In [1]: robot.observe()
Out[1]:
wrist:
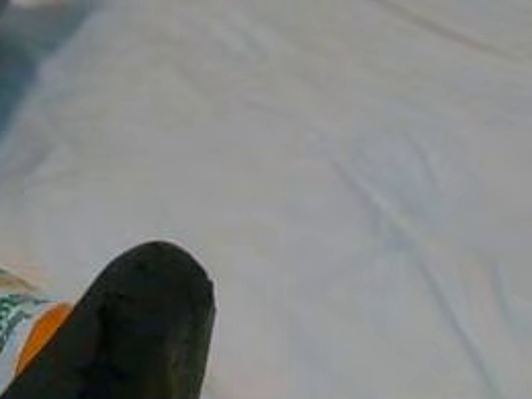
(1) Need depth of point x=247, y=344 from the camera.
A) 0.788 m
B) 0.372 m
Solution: B
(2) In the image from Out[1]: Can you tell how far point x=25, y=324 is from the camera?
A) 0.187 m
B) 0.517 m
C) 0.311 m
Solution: C
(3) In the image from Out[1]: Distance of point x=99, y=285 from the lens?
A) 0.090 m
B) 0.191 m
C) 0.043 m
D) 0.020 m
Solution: A
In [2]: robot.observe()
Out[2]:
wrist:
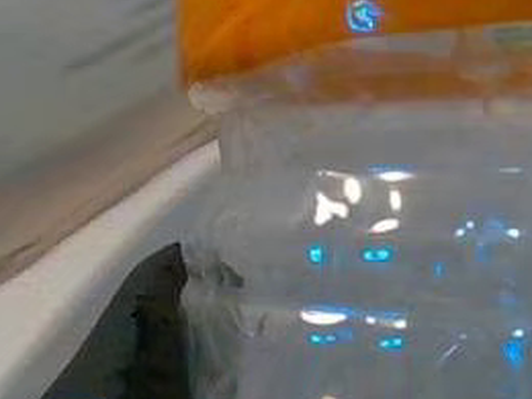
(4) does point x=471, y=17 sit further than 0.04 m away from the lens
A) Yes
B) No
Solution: A
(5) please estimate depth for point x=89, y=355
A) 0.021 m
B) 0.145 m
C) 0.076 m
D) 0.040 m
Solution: C
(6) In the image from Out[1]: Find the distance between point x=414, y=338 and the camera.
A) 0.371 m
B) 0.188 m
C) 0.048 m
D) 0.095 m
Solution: A
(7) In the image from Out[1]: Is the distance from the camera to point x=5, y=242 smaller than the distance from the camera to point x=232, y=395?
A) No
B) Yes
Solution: A
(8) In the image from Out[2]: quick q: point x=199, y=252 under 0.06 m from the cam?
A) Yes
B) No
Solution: B
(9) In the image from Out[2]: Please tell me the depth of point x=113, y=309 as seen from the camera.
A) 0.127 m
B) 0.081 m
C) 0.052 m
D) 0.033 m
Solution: B
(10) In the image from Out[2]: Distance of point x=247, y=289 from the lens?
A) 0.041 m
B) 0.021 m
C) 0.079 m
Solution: C
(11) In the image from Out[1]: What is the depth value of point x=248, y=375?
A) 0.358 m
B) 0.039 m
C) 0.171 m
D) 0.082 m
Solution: A
